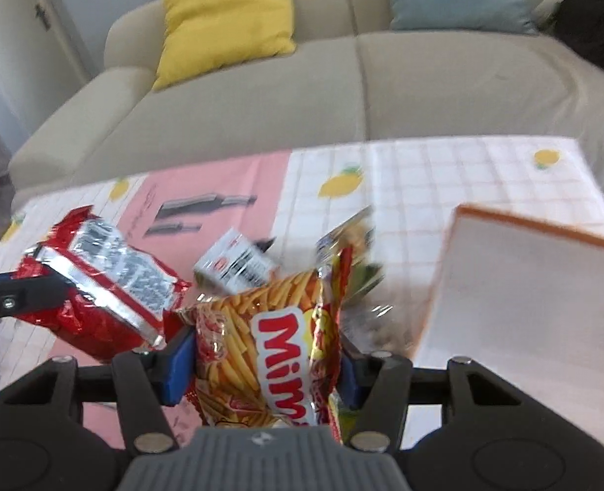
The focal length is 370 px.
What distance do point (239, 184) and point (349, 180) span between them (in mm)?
175

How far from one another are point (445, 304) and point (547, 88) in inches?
22.53

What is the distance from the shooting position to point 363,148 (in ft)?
1.883

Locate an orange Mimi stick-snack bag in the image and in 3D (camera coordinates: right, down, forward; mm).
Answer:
(269, 350), at (-10, 33, 113)

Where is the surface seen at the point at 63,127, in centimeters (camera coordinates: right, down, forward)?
(-71.4, -36.6, 90.9)

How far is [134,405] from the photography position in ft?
0.210

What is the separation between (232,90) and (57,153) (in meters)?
0.525

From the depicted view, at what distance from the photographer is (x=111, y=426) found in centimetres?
33.3

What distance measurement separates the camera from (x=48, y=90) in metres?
2.161

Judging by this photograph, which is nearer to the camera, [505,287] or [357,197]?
[505,287]

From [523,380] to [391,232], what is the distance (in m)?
0.235

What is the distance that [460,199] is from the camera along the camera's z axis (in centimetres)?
45.7

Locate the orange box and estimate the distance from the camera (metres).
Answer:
(545, 311), 0.320 metres

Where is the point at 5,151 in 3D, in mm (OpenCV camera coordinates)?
(-1974, -648, 1827)

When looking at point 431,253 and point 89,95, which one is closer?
point 431,253

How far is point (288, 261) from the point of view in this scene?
44.8 centimetres

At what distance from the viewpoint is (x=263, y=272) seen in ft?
1.329

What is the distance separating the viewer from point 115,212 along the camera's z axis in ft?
2.014

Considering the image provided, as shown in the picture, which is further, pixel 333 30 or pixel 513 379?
pixel 333 30
